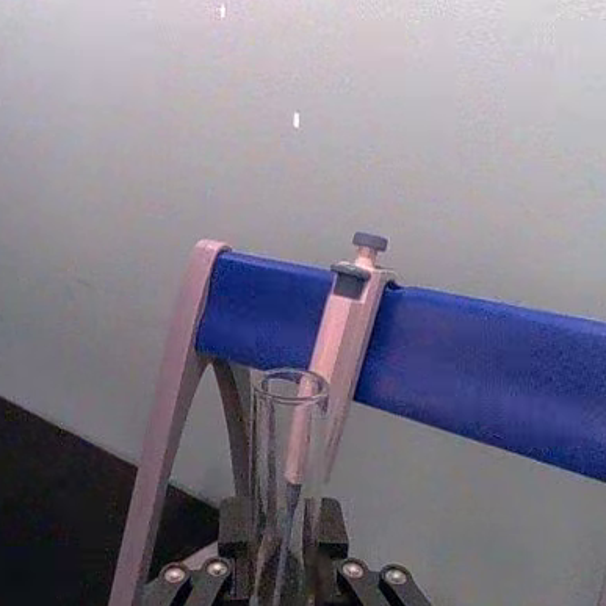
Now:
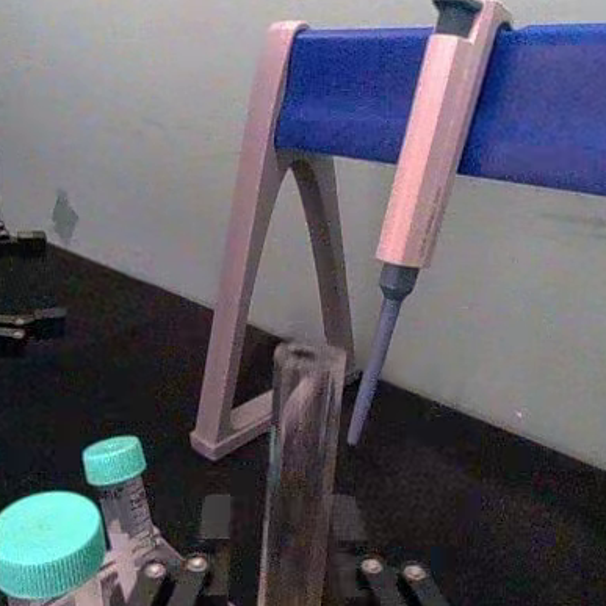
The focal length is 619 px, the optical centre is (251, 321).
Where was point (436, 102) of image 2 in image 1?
[334, 349]
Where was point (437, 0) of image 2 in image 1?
[335, 270]
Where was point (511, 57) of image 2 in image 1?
[395, 311]
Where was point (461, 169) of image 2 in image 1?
[356, 397]
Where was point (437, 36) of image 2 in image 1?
[335, 297]
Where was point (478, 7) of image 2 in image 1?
[367, 277]
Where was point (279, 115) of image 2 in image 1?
[202, 319]
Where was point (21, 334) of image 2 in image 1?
out of view
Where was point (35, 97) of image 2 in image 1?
out of view
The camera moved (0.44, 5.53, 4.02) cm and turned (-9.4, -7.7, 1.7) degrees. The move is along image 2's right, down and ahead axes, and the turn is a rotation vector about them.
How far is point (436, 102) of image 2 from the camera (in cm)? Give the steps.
In image 1: (334, 349)
Lens distortion: small
With the camera's turn undone = (334, 349) rotated by (9.4, 7.7, -1.7) degrees = (421, 242)
Shift in y = 242 - 102 = 140 px
Pixels from centre = 242 - 321 = -79 px
Depth = (focal length * move down - pixels from centre * move ahead) / shift = (619 * 5.53 - (-79) * 4.02) / 140 = (3423.07 - (-317.58)) / 140 = 3740.65 / 140 = 26.7 cm
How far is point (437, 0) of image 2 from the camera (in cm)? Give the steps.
In image 1: (335, 270)
Lens distortion: small
With the camera's turn undone = (335, 270) rotated by (9.4, 7.7, -1.7) degrees = (422, 158)
Shift in y = 158 - 0 = 158 px
Pixels from centre = 158 - 321 = -163 px
Depth = (focal length * move down - pixels from centre * move ahead) / shift = (619 * 5.53 - (-163) * 4.02) / 158 = (3423.07 - (-655.26)) / 158 = 4078.33 / 158 = 25.8 cm
